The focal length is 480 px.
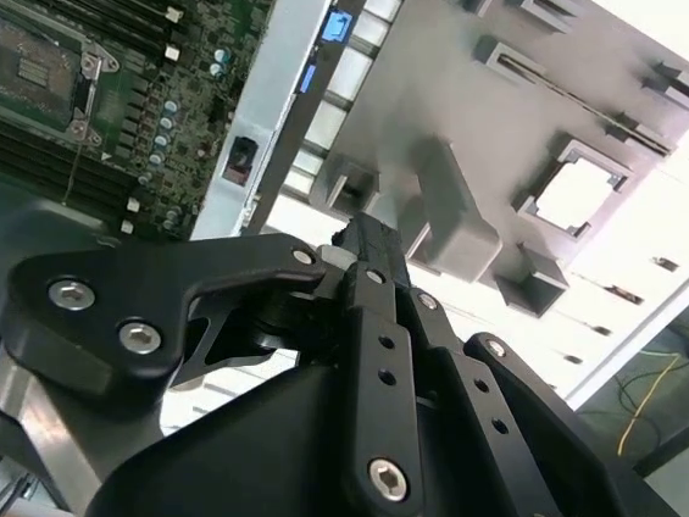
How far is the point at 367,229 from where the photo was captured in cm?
15.8

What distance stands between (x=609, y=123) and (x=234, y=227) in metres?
0.28

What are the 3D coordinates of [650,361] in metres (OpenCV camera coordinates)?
(0.981, 0.331, 1.543)

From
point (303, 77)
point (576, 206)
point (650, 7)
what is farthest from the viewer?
point (576, 206)

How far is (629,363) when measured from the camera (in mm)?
1554

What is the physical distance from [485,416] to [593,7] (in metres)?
0.32

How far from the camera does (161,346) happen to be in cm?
7.1

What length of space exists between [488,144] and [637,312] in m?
0.22

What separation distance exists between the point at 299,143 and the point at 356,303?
0.26m

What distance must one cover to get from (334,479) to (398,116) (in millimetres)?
310

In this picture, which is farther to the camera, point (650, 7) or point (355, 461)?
point (650, 7)

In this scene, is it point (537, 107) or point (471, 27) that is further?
point (537, 107)

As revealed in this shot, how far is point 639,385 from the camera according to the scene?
1.60 meters

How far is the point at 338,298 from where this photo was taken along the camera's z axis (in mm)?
115

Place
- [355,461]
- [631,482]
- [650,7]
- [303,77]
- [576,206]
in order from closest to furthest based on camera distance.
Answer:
[355,461]
[631,482]
[303,77]
[650,7]
[576,206]

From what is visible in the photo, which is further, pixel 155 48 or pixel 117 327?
pixel 155 48

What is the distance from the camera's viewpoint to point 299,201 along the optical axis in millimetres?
383

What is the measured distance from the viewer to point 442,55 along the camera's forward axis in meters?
0.32

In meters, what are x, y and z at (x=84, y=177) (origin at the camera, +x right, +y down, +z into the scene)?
(-0.194, -0.060, 0.355)

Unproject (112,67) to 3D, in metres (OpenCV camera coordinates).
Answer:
(-0.153, -0.126, 0.316)

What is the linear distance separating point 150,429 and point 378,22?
308 mm

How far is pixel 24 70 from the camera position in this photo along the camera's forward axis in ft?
1.03

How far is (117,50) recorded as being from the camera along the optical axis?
1.018ft
